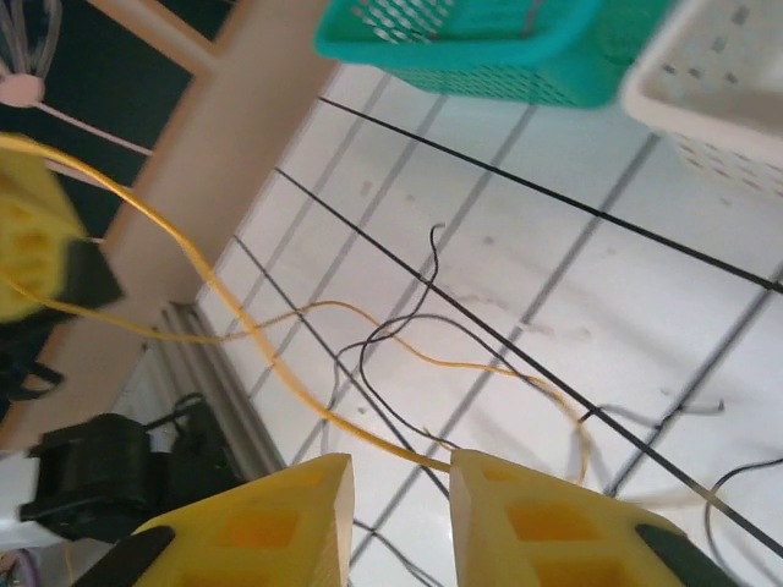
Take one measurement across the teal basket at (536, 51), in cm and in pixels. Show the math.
Actual span ≈ 22.8 cm
Opposite edges: (322, 53), (636, 53)
Span in pixels = 636 - 322 = 314 px
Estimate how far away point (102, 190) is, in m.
0.572
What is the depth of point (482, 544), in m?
0.064
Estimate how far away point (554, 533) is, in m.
0.070
